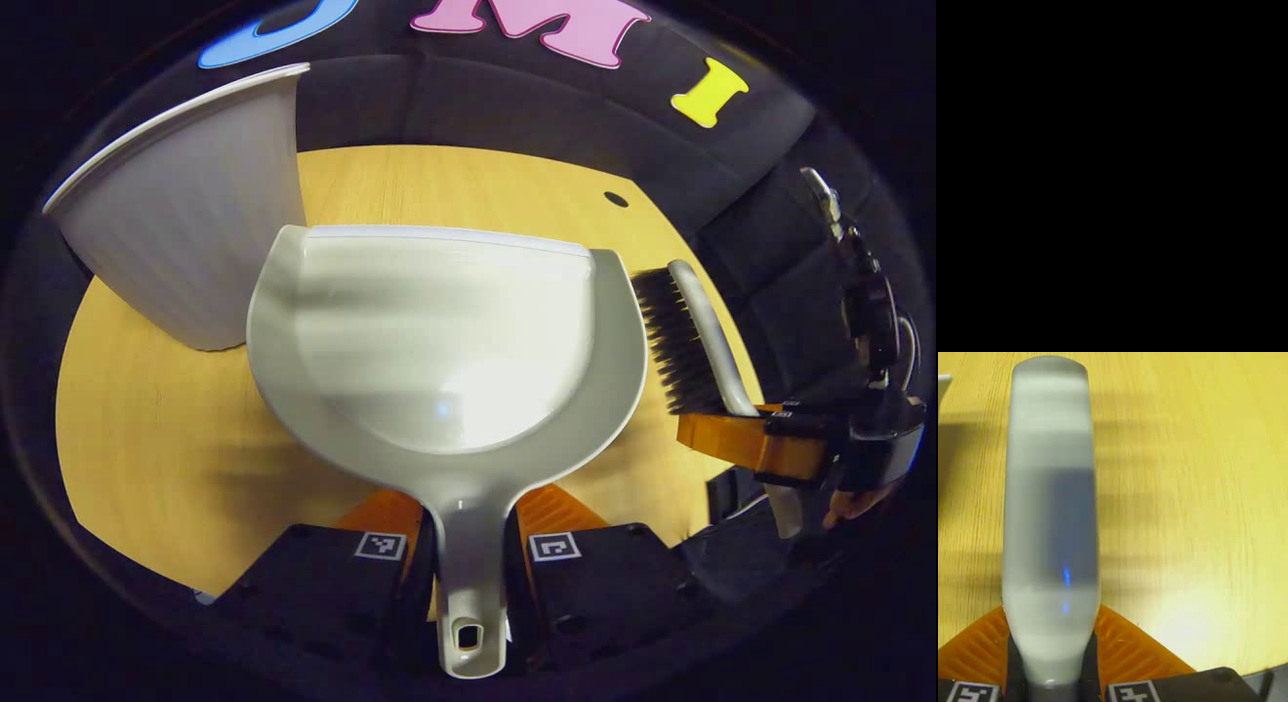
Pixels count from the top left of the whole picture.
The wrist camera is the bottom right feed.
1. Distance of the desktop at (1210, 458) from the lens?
approx. 250 millimetres
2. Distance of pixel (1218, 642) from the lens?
approx. 225 millimetres
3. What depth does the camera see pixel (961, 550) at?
approx. 222 millimetres
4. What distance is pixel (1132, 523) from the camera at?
approx. 236 millimetres
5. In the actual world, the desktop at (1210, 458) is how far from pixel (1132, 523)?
approx. 98 millimetres
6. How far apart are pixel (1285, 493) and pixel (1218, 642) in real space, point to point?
approx. 163 millimetres
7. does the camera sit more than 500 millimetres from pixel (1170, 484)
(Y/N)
N
